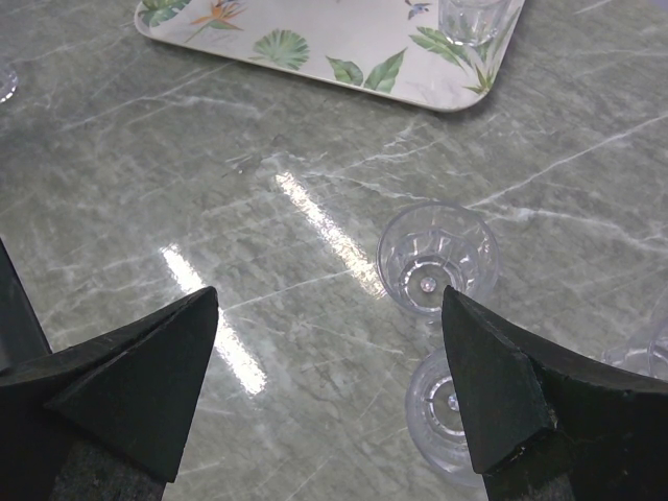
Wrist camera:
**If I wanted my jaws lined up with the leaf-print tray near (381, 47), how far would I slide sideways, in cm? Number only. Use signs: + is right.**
+4.6

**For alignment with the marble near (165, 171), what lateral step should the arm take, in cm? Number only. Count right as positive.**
-19.0

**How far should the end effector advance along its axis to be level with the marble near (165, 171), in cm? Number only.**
26.9

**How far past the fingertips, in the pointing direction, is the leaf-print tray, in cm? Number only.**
37.9

